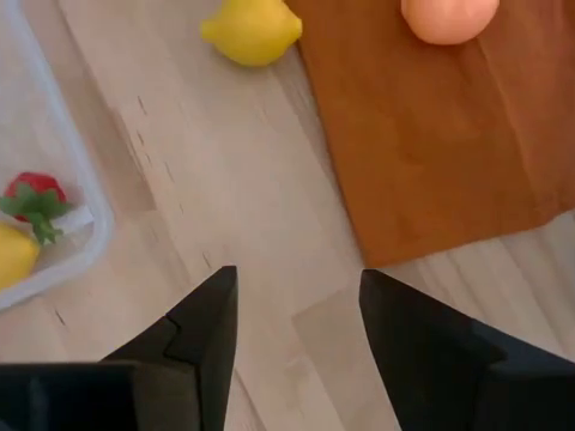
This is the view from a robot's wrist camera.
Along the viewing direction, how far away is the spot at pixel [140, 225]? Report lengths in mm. 251 mm
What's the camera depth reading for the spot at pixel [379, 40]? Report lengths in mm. 275 mm
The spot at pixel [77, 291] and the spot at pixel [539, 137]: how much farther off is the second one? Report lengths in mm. 38 mm
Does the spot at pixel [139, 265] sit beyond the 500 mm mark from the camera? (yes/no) no
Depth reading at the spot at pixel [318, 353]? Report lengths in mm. 259 mm
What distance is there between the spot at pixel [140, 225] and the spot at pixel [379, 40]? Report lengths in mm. 206 mm
